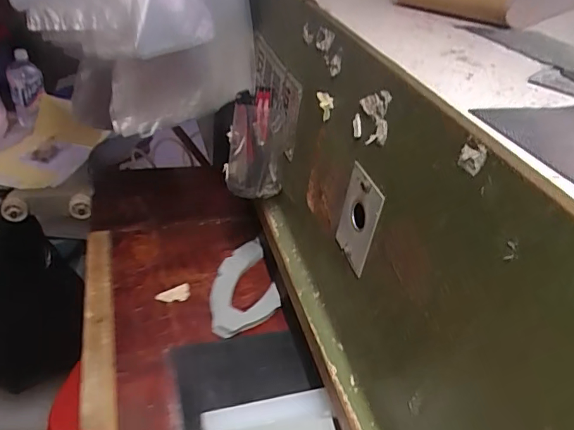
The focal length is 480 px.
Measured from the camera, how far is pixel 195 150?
1.14 meters

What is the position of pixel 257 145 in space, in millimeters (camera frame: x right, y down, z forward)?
(-38, -88, 600)

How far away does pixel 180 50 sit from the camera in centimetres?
53.9

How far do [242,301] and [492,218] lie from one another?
41.4 cm

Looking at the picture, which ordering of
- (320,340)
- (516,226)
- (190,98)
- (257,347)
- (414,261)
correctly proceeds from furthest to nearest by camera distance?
1. (190,98)
2. (257,347)
3. (320,340)
4. (414,261)
5. (516,226)

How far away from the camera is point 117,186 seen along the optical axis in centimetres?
85.0

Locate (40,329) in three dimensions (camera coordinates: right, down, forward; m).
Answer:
(-0.483, 0.225, 0.915)

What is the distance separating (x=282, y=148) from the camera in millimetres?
628

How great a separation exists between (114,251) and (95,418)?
0.835 feet

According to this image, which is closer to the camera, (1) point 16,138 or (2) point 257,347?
(2) point 257,347

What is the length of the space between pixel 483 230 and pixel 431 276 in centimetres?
6.7

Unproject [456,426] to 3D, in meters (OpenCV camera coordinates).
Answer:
(0.117, 0.146, 0.338)

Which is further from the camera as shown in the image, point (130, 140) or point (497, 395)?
point (130, 140)

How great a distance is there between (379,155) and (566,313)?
0.670 feet

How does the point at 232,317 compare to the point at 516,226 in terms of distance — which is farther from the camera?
the point at 232,317

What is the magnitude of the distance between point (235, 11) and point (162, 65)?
221mm

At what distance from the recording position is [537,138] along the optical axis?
1.006ft

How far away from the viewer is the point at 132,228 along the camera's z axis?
29.18 inches

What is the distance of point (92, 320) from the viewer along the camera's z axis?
0.56m

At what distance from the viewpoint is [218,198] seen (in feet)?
2.67

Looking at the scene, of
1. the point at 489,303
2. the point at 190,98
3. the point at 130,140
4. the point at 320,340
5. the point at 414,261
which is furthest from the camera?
the point at 130,140

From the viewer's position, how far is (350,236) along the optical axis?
0.47 metres

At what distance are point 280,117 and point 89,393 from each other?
388mm
